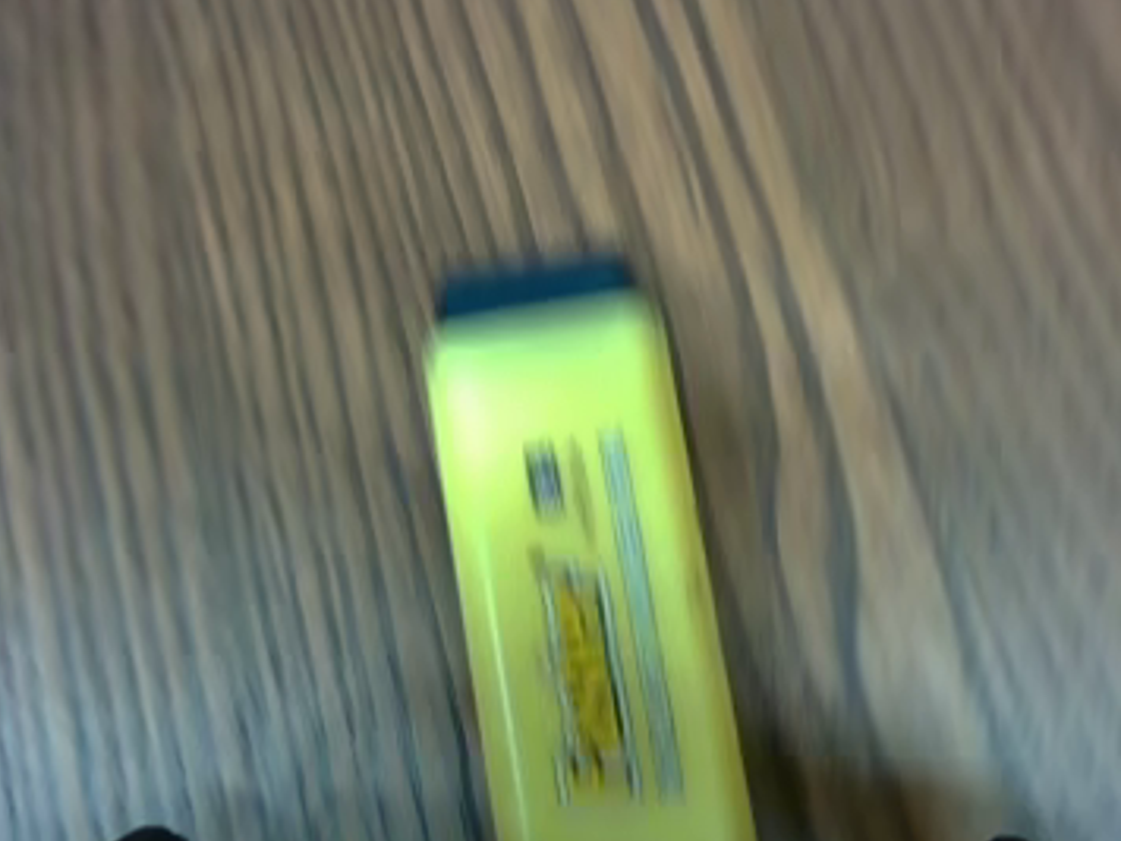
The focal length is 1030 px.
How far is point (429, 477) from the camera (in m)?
0.12
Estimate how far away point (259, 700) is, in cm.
11.3
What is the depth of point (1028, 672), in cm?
11.1
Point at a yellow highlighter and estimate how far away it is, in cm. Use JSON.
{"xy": [609, 735], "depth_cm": 9.5}
